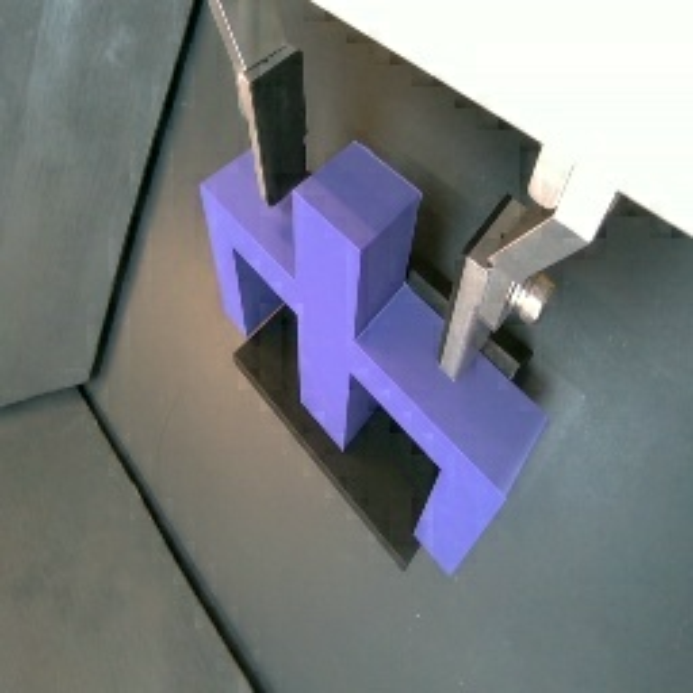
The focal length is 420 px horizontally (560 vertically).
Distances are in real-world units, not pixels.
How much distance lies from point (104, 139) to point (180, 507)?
204mm

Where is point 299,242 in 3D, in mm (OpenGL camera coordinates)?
(-14, 27, -148)

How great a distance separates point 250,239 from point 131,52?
0.180 m

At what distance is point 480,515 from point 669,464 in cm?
8.7

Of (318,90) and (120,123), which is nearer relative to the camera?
(318,90)

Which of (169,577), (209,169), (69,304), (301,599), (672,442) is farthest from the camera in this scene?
(69,304)

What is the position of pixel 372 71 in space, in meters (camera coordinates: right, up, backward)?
(0.017, 0.108, -0.220)

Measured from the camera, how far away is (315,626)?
0.838 feet

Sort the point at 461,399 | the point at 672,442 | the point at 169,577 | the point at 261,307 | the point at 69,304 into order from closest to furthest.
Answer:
the point at 461,399 → the point at 672,442 → the point at 261,307 → the point at 169,577 → the point at 69,304

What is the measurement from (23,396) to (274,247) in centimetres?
30.8

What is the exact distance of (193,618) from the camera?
291 mm

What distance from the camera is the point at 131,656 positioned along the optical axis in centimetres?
28.1

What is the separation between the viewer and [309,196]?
0.442 ft

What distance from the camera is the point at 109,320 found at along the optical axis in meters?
0.346

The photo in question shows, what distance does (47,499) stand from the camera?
32.5 cm

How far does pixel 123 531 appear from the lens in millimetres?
316

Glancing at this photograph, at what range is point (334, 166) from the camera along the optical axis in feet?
0.465

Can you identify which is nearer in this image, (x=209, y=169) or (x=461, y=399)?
(x=461, y=399)

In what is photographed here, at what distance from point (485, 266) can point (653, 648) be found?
154 millimetres

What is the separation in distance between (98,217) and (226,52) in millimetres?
131

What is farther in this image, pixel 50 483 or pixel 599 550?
pixel 50 483

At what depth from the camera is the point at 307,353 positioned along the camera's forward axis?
7.20 inches

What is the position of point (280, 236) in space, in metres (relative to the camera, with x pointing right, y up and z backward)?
(-0.024, 0.034, -0.173)
